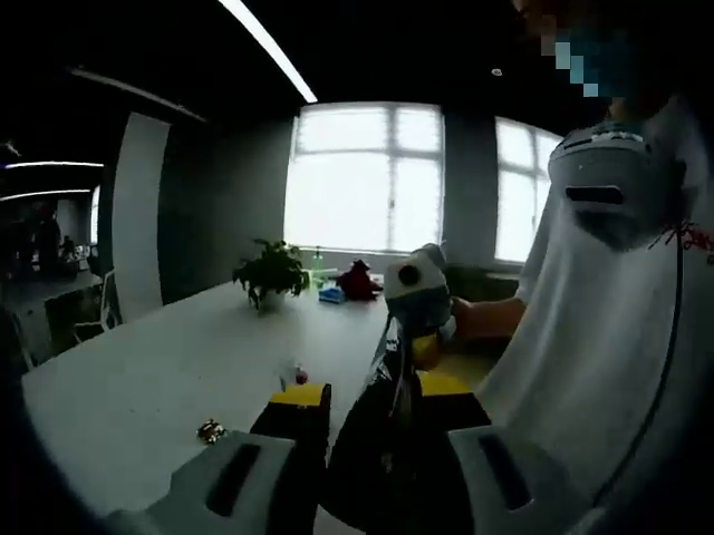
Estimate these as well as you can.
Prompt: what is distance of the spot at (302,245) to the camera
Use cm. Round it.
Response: 267

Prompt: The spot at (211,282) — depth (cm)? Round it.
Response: 275

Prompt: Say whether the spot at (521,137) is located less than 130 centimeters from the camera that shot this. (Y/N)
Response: N

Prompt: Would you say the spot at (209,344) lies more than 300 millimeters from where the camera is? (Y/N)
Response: Y

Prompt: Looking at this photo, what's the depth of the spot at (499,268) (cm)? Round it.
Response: 238

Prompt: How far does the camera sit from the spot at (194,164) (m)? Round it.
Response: 2.55

